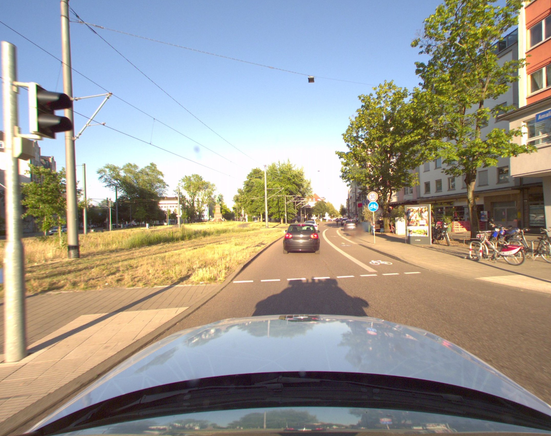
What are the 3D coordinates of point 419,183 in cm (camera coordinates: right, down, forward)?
(1998, -472, 3275)

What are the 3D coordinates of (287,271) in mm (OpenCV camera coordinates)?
(405, 1644, 7767)

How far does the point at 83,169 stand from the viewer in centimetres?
4206

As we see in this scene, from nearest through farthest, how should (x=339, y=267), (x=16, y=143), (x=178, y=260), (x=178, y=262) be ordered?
(x=16, y=143) → (x=339, y=267) → (x=178, y=262) → (x=178, y=260)

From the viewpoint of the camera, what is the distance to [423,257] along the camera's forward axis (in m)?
9.16

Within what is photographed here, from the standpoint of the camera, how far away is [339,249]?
13509 mm

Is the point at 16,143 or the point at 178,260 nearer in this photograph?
the point at 16,143

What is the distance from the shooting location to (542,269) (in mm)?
6903

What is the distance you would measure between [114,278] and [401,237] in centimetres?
1895

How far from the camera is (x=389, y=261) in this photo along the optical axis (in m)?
9.13

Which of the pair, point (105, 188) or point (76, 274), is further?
point (105, 188)

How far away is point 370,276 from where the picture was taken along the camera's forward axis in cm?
669

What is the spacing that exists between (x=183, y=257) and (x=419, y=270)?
8.47 metres

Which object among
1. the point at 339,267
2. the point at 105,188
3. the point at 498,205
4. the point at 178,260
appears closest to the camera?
the point at 339,267

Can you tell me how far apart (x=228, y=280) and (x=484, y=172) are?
29.0 meters

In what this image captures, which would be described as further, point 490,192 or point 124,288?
point 490,192

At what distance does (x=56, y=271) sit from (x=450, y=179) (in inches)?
1475

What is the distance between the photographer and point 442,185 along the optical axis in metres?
28.9

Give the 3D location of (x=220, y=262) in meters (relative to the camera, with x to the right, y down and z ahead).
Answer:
(-1.70, 1.41, 8.18)

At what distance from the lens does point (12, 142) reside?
122 inches

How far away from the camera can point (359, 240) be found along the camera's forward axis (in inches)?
750

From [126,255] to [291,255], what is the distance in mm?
7895

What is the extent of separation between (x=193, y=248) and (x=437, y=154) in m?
13.9
